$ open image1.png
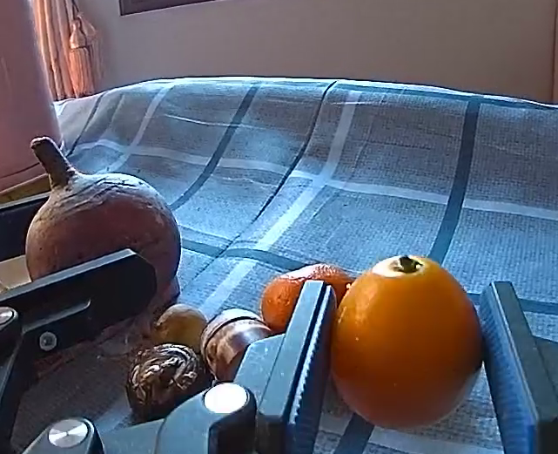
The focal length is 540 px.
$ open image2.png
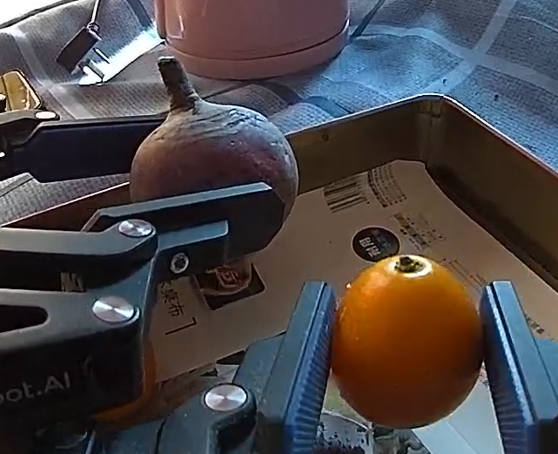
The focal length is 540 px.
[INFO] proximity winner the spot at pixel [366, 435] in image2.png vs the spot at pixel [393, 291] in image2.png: spot at pixel [393, 291] in image2.png
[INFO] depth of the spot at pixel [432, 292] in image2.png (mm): 102
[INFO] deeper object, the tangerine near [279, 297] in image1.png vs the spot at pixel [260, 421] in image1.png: tangerine near [279, 297] in image1.png
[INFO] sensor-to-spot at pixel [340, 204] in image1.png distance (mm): 380
